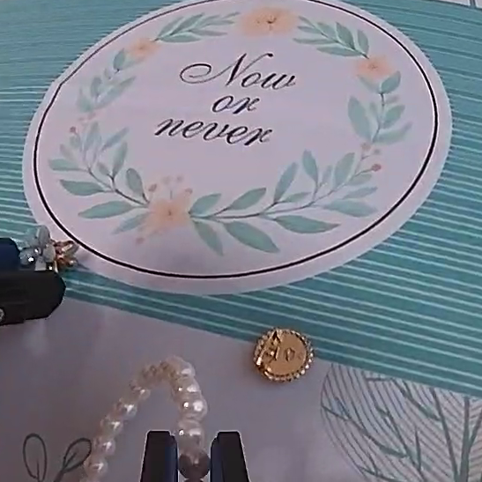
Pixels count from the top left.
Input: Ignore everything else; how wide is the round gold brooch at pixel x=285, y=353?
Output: Side to side, the width of the round gold brooch at pixel x=285, y=353 is about 0.8 inches.
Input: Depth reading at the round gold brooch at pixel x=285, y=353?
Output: The depth of the round gold brooch at pixel x=285, y=353 is 6.9 inches.
